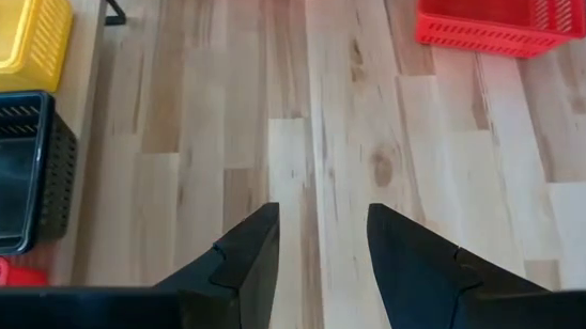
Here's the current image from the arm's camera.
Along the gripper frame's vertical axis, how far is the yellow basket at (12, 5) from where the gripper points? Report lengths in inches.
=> The gripper should go 3.2in up.
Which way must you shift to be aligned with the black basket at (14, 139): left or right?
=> Looks like left.
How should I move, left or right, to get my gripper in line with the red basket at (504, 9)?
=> Right, judging by the image.
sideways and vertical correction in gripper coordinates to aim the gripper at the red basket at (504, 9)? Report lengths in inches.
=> You'd move 8.6in right and 3.3in up.
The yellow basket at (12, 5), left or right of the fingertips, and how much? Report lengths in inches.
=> My estimate is 11.1in left.
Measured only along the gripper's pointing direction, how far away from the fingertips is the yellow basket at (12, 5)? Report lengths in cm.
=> That'd be 25.8cm.
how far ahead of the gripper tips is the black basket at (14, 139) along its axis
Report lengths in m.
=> 0.184m.
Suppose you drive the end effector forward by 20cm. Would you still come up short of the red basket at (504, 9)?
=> yes
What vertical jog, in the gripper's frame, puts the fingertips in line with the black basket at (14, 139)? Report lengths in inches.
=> You'd move 1.1in down.
